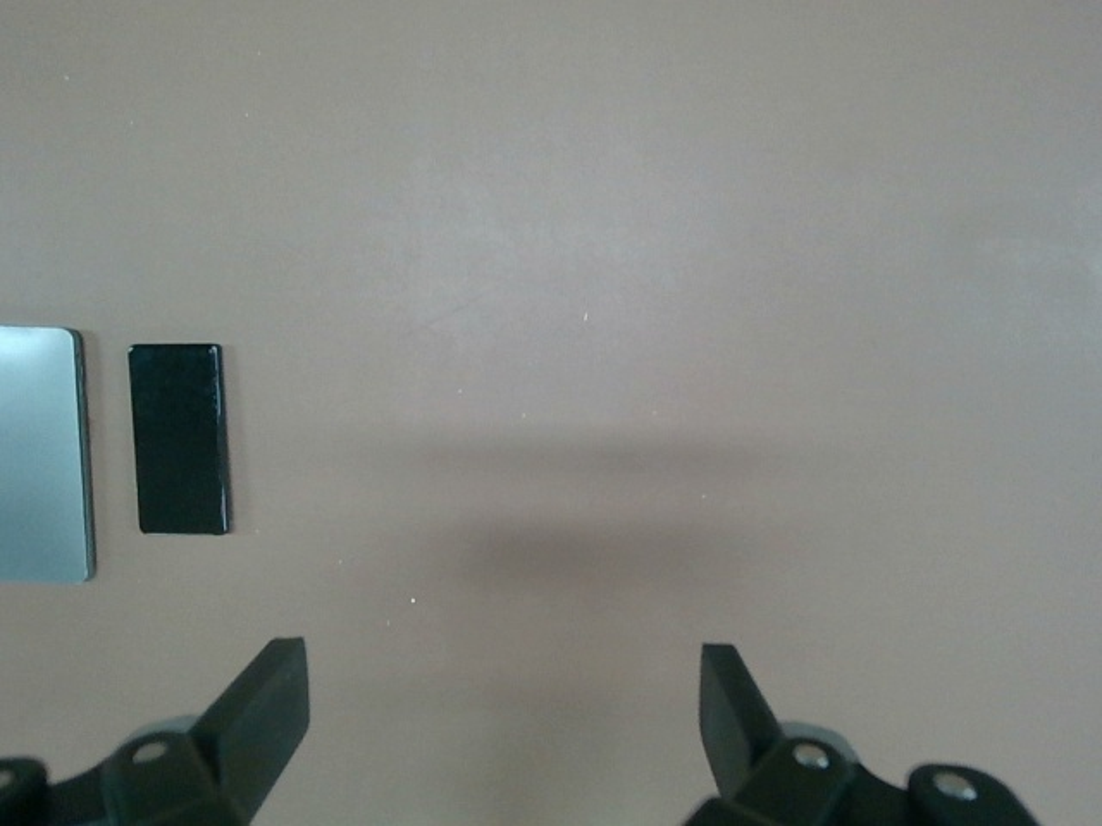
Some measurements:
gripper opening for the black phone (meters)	0.075
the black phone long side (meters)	0.156
